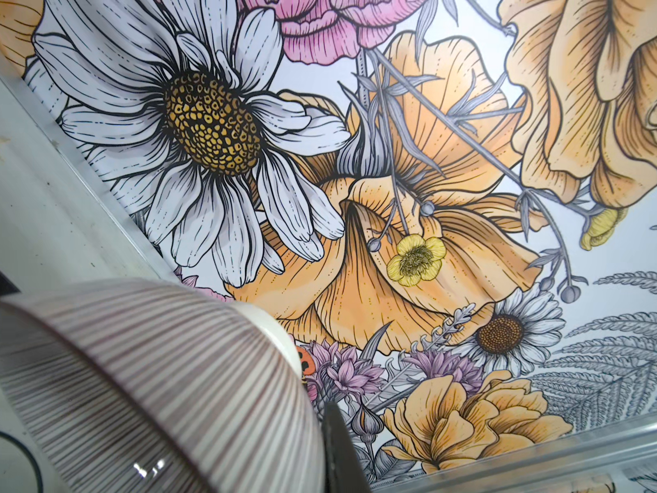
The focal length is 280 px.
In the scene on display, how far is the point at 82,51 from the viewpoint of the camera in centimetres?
25.8

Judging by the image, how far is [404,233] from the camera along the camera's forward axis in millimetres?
309

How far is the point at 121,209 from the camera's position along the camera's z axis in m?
0.299

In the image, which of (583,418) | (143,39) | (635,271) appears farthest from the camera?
(583,418)

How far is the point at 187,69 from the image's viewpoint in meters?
0.261

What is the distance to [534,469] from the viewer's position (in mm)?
392

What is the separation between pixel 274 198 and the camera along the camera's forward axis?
0.979ft

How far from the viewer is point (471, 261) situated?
0.319 m

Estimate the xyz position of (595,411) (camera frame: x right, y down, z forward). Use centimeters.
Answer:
(35.5, 20.7, 38.3)

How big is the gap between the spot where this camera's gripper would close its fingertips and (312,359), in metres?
0.291

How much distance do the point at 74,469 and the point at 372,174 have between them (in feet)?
0.923

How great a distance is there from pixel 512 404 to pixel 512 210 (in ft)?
0.841

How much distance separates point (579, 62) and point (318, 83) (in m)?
0.225

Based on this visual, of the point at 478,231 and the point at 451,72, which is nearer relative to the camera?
the point at 451,72

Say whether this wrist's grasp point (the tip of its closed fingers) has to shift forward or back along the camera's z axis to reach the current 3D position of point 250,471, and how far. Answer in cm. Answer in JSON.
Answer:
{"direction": "back", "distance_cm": 4.5}

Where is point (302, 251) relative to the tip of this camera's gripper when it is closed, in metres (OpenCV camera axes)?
(-0.024, -0.049, 0.226)

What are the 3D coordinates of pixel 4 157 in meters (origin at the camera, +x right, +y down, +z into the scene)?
(-0.255, -0.066, 0.203)

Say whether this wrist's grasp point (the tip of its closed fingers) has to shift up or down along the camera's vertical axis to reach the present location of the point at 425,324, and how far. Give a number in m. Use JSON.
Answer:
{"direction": "down", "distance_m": 0.036}

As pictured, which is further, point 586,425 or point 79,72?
point 586,425

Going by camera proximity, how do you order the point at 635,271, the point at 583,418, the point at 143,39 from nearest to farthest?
the point at 143,39 < the point at 635,271 < the point at 583,418

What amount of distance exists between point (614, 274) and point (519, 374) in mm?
148

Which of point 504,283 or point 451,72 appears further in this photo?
point 504,283

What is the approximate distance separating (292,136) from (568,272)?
0.329m

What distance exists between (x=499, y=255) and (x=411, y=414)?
24.0 cm

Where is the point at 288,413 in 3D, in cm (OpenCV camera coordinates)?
(-0.9, 3.6, 6.1)

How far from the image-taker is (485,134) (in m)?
0.278

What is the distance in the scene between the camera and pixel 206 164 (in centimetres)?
28.8
